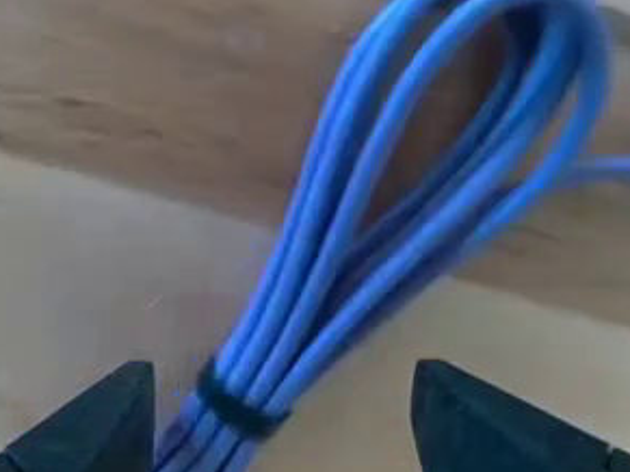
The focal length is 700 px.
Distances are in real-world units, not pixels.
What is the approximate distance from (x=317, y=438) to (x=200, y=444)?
26 mm

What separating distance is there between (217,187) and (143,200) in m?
0.012

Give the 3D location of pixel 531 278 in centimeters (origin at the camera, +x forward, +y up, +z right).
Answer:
(12.6, -0.7, 3.7)

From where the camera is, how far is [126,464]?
0.083 meters

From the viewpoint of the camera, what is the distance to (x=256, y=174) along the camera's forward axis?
4.32 inches

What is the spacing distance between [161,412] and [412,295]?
50mm

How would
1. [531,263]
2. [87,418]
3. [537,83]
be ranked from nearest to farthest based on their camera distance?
[87,418] < [537,83] < [531,263]

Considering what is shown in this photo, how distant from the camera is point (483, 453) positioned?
8.4 centimetres

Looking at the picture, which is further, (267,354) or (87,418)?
(267,354)

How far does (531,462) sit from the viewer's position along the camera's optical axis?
0.244 feet

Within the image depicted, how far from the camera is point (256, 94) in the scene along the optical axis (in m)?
0.105

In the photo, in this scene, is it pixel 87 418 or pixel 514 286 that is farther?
pixel 514 286

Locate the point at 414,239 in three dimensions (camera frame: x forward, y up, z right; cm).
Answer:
(10.8, -0.1, 1.4)

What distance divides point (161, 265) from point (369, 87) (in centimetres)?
4.3

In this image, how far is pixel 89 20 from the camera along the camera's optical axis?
9.6cm

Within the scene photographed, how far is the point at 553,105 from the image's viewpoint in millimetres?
105

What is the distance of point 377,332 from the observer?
4.91 inches
